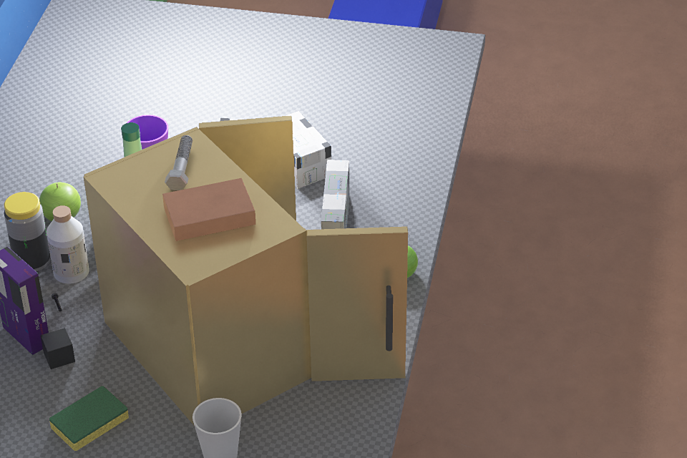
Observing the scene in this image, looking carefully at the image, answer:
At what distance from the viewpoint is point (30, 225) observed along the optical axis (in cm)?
285.4

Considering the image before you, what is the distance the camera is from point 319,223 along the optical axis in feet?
9.909

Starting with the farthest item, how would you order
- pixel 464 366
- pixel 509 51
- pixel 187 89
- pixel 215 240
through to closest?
1. pixel 509 51
2. pixel 464 366
3. pixel 187 89
4. pixel 215 240

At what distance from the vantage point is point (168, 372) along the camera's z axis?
265.5 centimetres

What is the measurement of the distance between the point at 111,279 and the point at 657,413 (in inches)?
54.44

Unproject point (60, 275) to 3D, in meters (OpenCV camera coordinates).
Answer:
(-0.494, 0.082, 2.899)

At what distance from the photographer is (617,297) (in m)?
3.825

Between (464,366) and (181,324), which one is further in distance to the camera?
(464,366)

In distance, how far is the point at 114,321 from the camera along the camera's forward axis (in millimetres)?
2788

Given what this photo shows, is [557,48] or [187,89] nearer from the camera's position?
[187,89]

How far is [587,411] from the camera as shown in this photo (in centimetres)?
356.2

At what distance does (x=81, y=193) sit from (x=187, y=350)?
659 mm

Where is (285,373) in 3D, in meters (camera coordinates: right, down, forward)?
(-0.093, 0.234, 2.683)

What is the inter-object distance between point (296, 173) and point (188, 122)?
0.302m

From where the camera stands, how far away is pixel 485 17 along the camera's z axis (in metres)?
4.688

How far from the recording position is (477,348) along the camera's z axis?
3.707m

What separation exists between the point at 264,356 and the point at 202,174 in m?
0.303
